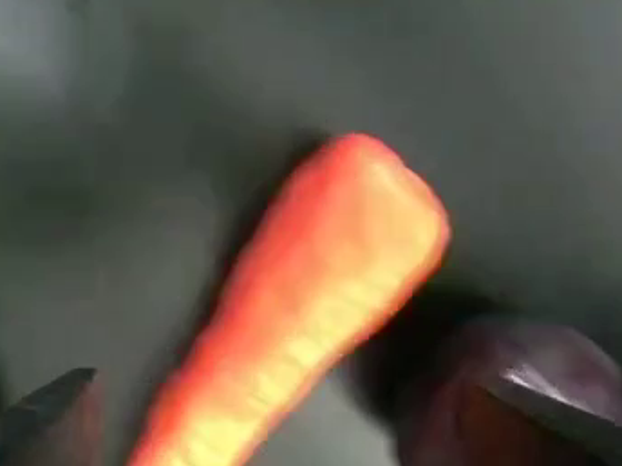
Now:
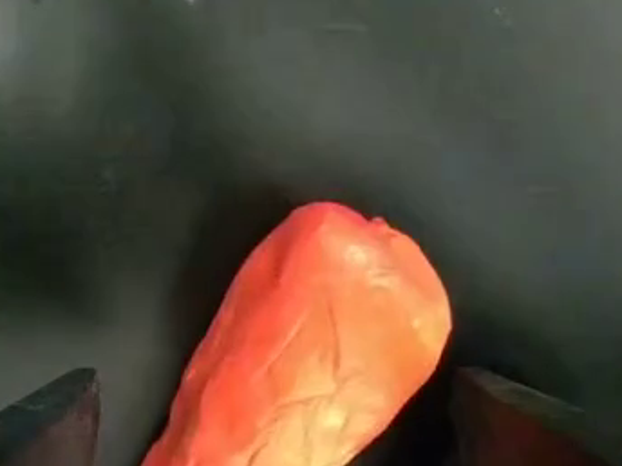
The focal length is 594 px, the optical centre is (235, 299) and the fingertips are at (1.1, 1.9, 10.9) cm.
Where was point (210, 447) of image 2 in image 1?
[263, 312]
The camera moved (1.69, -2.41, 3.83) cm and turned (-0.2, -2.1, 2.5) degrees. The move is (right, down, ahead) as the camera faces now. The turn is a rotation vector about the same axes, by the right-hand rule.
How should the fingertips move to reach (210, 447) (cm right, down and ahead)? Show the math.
Match in image 1: (263, 312)
Lens distortion: small
With the camera's turn undone = (263, 312) rotated by (0.2, 2.1, -2.5) degrees = (285, 308)
Shift in y = 308 - 447 = -139 px
Pixels from centre = 308 - 299 = 9 px
Depth = (focal length · move down - pixels from centre · move ahead) / shift = (594 · (-2.41) - 9 · 3.83) / (-139) = (-1431.54 - 34.47) / (-139) = -1466.01 / (-139) = 10.5 cm
Right of the camera = (x - centre x) · depth / focal length = (210 - 235) · 10.5 / 594 = -0.4 cm
Down from the camera = (y - centre y) · depth / focal length = (447 - 299) · 10.5 / 594 = 2.6 cm
From the fingertips = (right, down, depth) - fingertips = (-0.4, 2.6, 10.5) - (1.1, 1.9, 10.9) = (-1.5, 0.7, -0.4) cm
Between the fingers? yes
